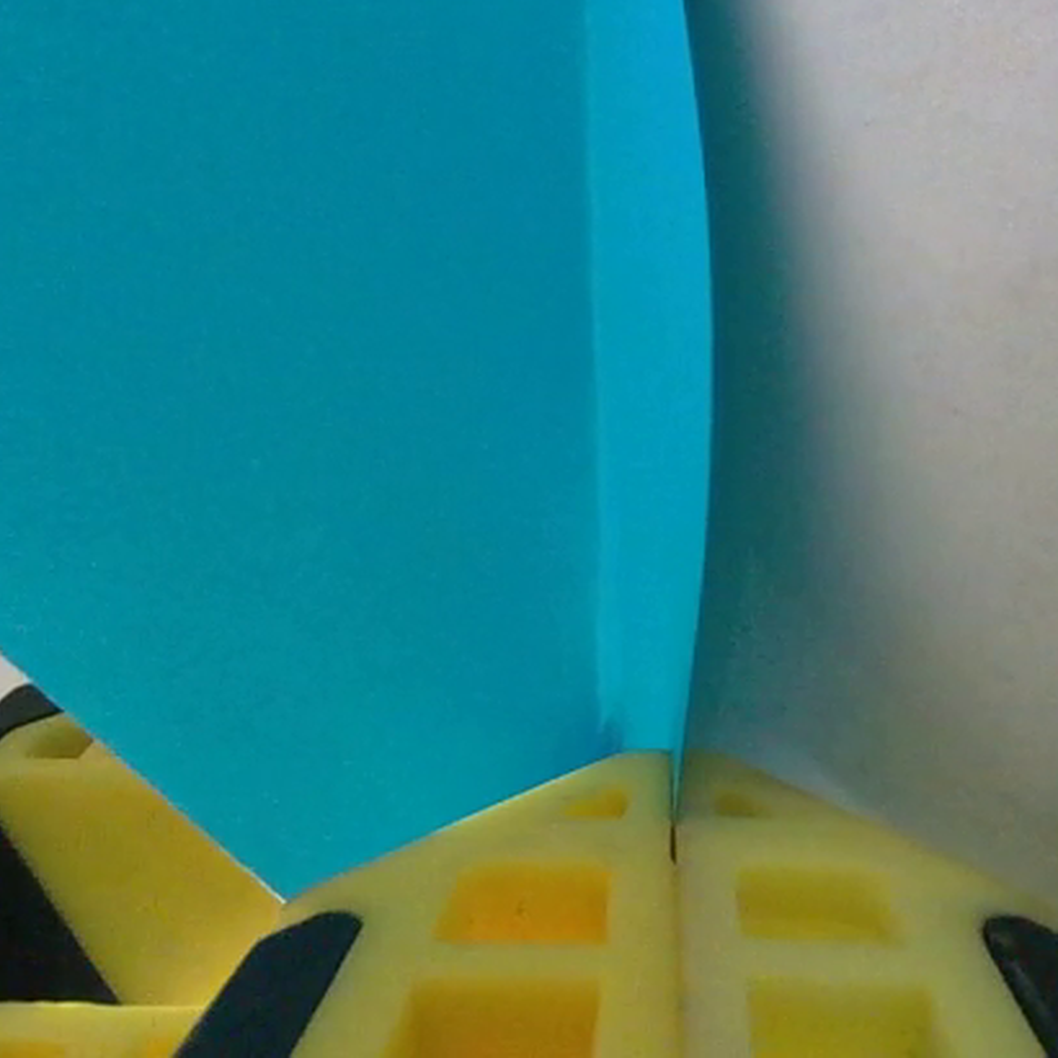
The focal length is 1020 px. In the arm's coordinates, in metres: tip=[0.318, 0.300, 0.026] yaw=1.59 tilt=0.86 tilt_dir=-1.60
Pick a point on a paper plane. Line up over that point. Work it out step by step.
Paper plane: pixel (277, 336)
Going straight down, the gripper lands at: (778, 734)
Gap right in the picture ≈ -0.033 m
Gap up in the picture ≈ 0.041 m
Picture right, in the arm's axes = (cos(yaw), sin(yaw)) = (cos(1.59), sin(1.59)) = (-0.019, 1.000)
Picture up, in the arm's axes = (-sin(yaw), cos(yaw)) = (-1.000, -0.019)
Move = gap right * picture right + gap up * picture up = -0.033 * (-0.019, 1.000) + 0.041 * (-1.000, -0.019) = (-0.040, -0.034) m
Target = tip + move = (0.318, 0.300) + (-0.040, -0.034) = (0.278, 0.266) m
Distance to move = sqrt((-0.040)^2 + (-0.034)^2) = 0.052 m
Lined up before the move (within 0.02 m)? 0.052 >= 0.02, so no
